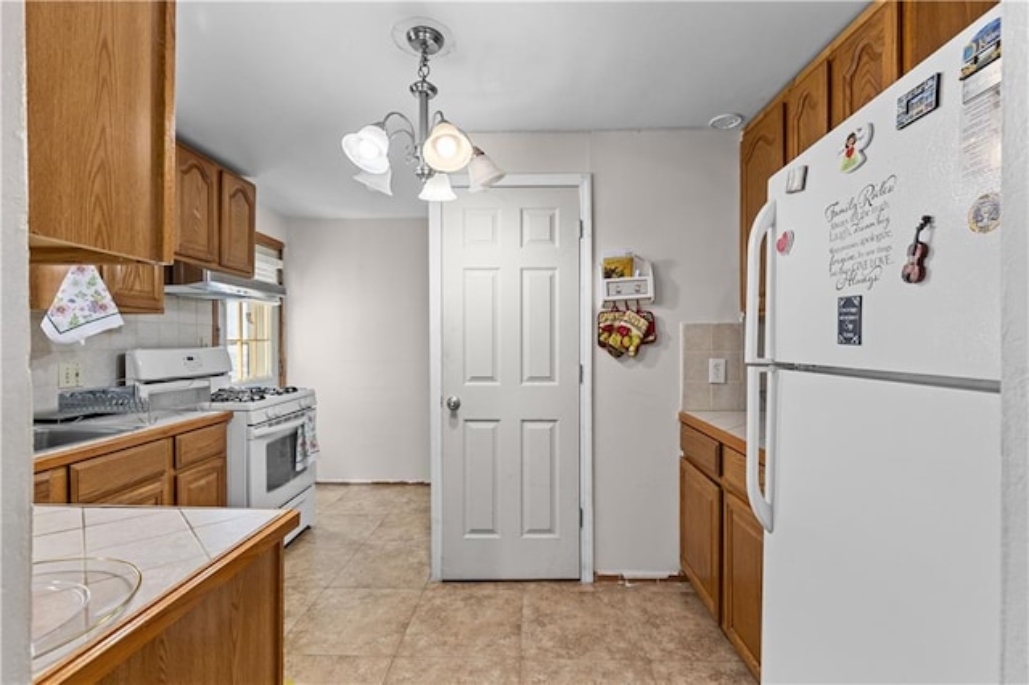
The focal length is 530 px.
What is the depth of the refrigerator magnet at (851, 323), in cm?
97.3
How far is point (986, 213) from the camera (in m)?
0.690
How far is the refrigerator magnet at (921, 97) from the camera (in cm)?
81.6
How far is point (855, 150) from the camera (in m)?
0.973
